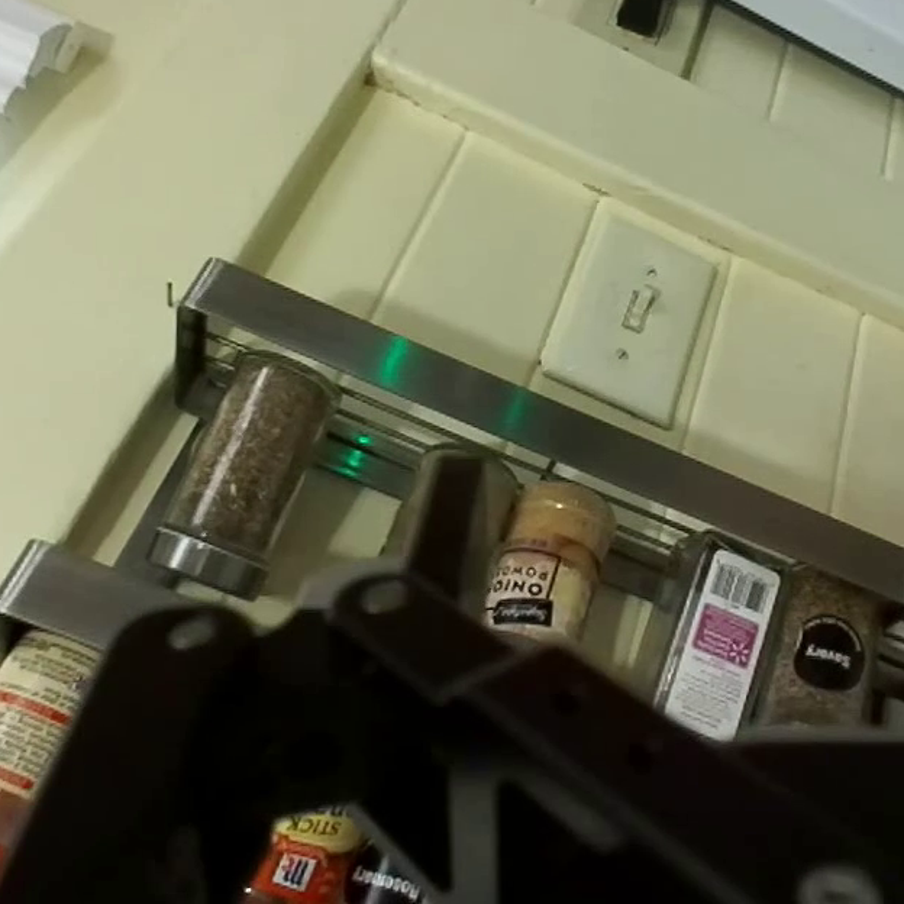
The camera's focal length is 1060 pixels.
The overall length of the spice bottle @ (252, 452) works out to 9.3 cm.
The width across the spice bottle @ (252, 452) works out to 4.2 cm.
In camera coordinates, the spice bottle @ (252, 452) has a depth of 40.4 cm.
